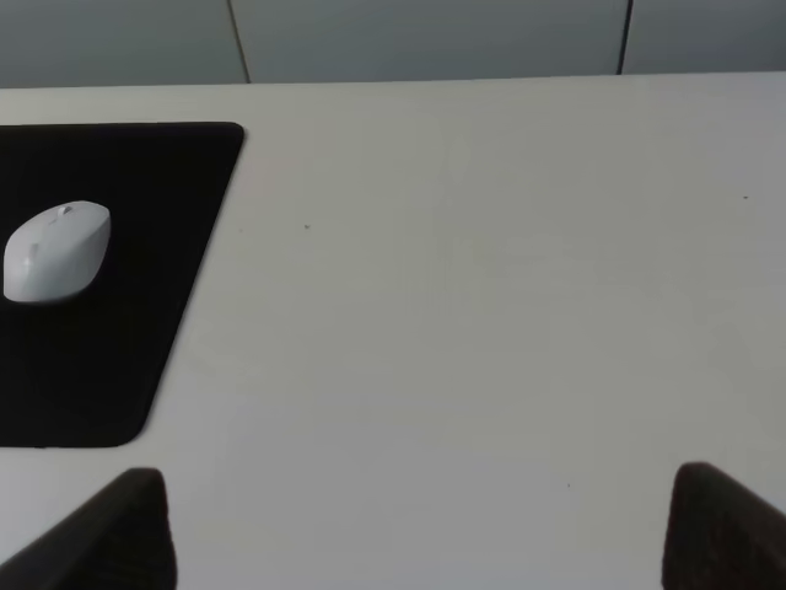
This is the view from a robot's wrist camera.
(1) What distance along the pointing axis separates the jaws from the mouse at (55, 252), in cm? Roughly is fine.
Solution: 38
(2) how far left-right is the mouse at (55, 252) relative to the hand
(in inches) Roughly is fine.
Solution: 8 left
